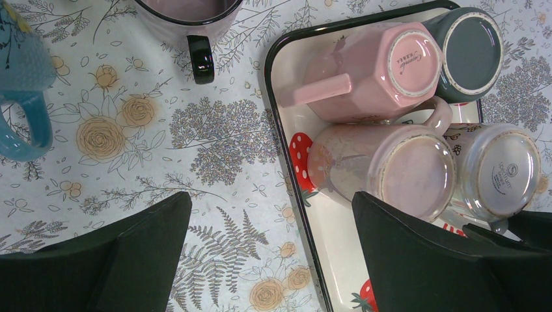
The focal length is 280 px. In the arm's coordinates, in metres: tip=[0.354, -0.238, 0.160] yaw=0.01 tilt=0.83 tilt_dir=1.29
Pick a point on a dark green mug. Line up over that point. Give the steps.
Dark green mug: at (470, 49)
Where the gripper would land: (232, 165)
Gap right in the image ~ 0.198 m
Gap up in the image ~ 0.107 m
Image right, in the arm's axes = (cos(yaw), sin(yaw)) = (cos(0.01), sin(0.01)) = (1.000, 0.010)
Image up, in the arm's axes = (-sin(yaw), cos(yaw)) = (-0.010, 1.000)
Move = gap right * image right + gap up * image up = 0.198 * (1.000, 0.010) + 0.107 * (-0.010, 1.000) = (0.197, 0.109) m
Target = tip + move = (0.354, -0.238) + (0.197, 0.109) = (0.551, -0.129) m
Distance to move = sqrt(0.197**2 + 0.109**2) = 0.225 m
Lined up already (within 0.02 m)? 0.225 >= 0.02, so no
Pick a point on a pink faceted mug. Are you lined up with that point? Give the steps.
Pink faceted mug: at (384, 69)
Where the gripper would land: (232, 165)
Gap right in the image ~ 0.091 m
Gap up in the image ~ 0.077 m
Image right, in the arm's axes = (cos(yaw), sin(yaw)) = (cos(0.01), sin(0.01)) = (1.000, 0.010)
Image up, in the arm's axes = (-sin(yaw), cos(yaw)) = (-0.010, 1.000)
Move = gap right * image right + gap up * image up = 0.091 * (1.000, 0.010) + 0.077 * (-0.010, 1.000) = (0.090, 0.078) m
Target = tip + move = (0.354, -0.238) + (0.090, 0.078) = (0.444, -0.160) m
Distance to move = sqrt(0.090**2 + 0.078**2) = 0.119 m
Lined up (within 0.02 m)? 0.119 >= 0.02, so no
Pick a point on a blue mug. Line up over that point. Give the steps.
Blue mug: at (23, 58)
Where the gripper would land: (232, 165)
Gap right in the image ~ -0.139 m
Gap up in the image ~ 0.078 m
Image right, in the arm's axes = (cos(yaw), sin(yaw)) = (cos(0.01), sin(0.01)) = (1.000, 0.010)
Image up, in the arm's axes = (-sin(yaw), cos(yaw)) = (-0.010, 1.000)
Move = gap right * image right + gap up * image up = -0.139 * (1.000, 0.010) + 0.078 * (-0.010, 1.000) = (-0.140, 0.077) m
Target = tip + move = (0.354, -0.238) + (-0.140, 0.077) = (0.214, -0.161) m
Distance to move = sqrt((-0.140)**2 + 0.077**2) = 0.160 m
Lined up already (within 0.02 m)? 0.160 >= 0.02, so no
